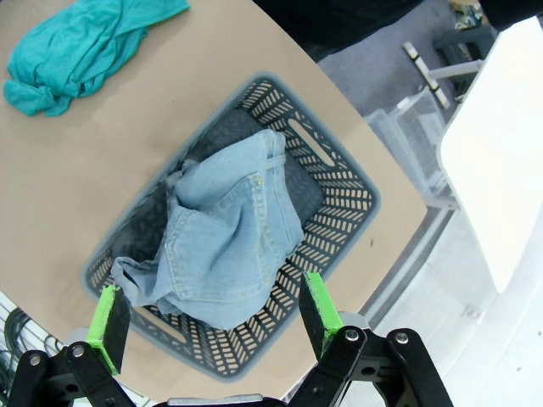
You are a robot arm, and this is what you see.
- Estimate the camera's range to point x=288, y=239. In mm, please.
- Looks like 385 millimeters.
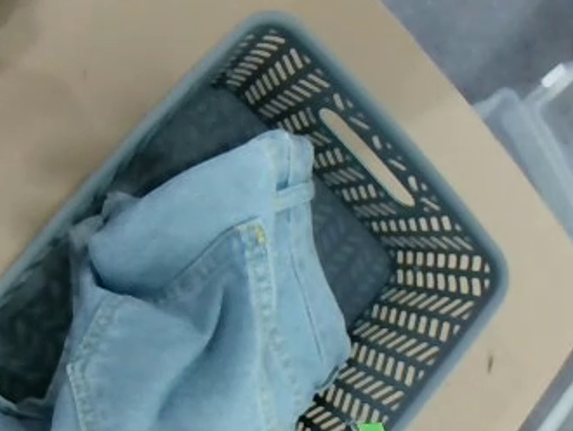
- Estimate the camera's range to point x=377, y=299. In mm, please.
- Looks like 463 millimeters.
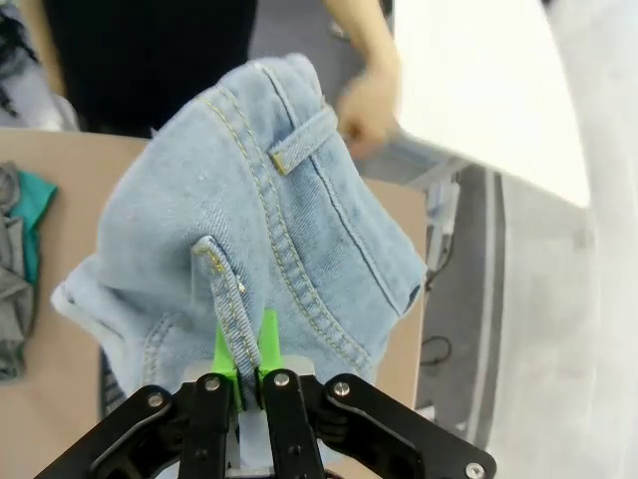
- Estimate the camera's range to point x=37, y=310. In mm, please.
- Looks like 378 millimeters.
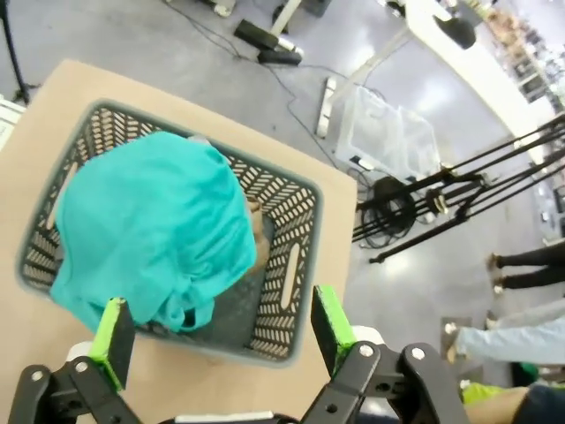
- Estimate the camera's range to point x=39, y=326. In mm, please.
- Looks like 303 millimeters.
